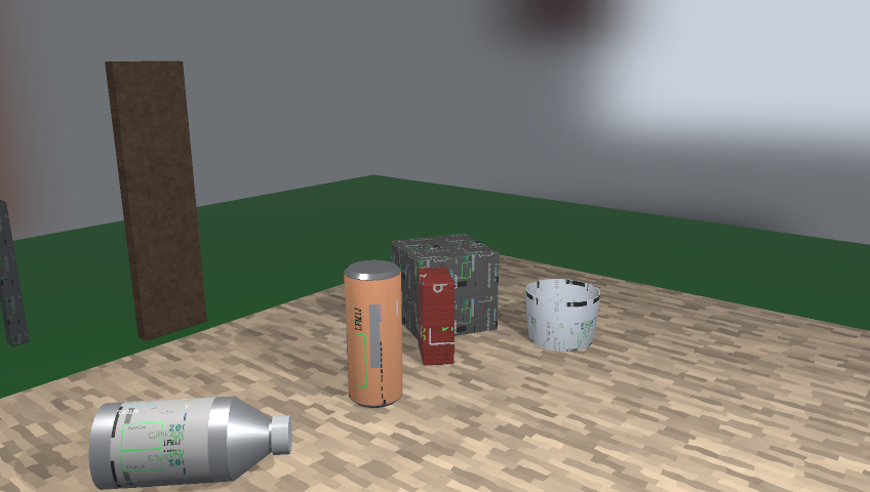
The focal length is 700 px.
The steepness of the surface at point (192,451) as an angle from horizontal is 74 deg.
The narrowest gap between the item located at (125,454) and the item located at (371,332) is 0.100 meters.
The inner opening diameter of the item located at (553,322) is 0.083 meters.
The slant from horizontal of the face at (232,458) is 89 deg.
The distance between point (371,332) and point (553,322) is 0.237 meters.
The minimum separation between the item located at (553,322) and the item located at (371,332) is 0.184 meters.
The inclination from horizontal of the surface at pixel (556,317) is 86 deg.
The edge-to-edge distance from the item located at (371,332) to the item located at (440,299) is 0.058 meters.
